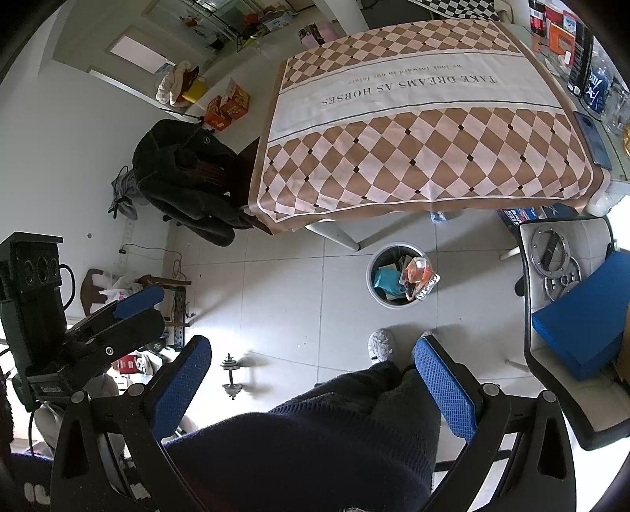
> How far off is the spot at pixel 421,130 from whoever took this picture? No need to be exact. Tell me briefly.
From the lens, the spot at pixel 421,130 is about 41 centimeters away.
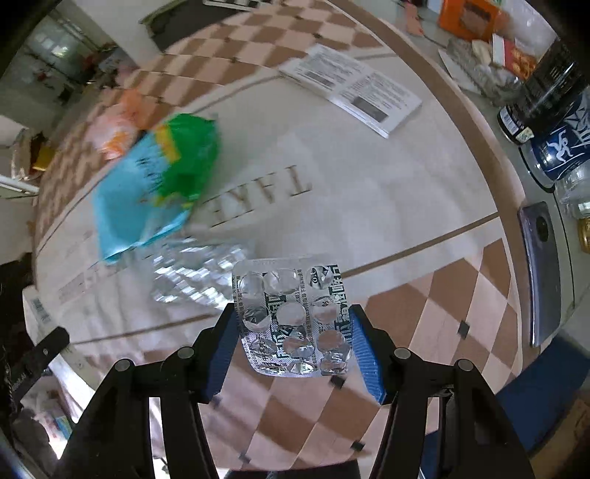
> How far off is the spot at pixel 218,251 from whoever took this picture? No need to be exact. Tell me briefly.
From the lens, the spot at pixel 218,251 is about 19 centimeters away.
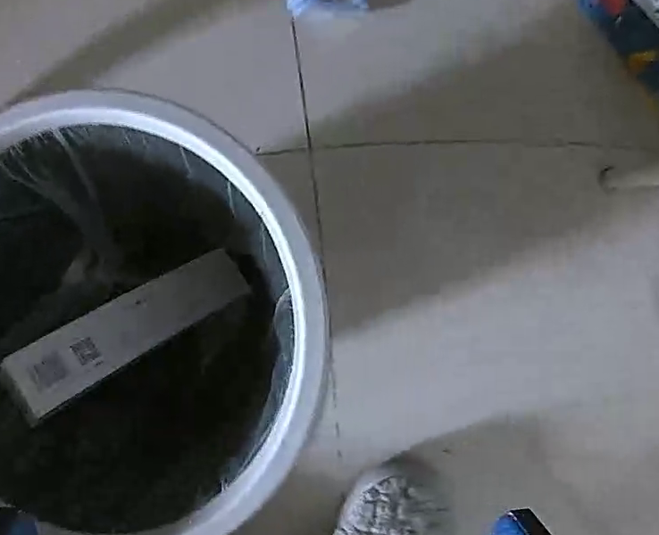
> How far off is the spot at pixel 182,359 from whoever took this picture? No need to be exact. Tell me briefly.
From the lens, the spot at pixel 182,359 is about 43 centimeters away.
